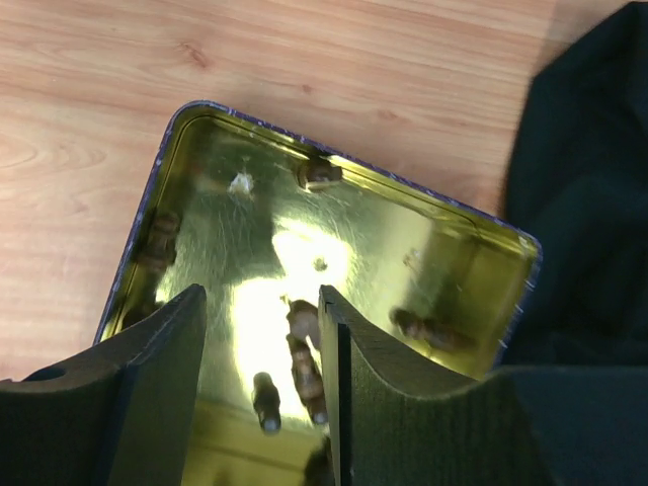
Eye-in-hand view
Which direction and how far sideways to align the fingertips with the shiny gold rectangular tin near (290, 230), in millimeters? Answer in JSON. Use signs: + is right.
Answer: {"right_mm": 12}
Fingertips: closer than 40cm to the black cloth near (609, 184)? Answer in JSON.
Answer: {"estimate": true}
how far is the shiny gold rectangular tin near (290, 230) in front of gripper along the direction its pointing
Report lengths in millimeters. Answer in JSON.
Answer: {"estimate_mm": 72}
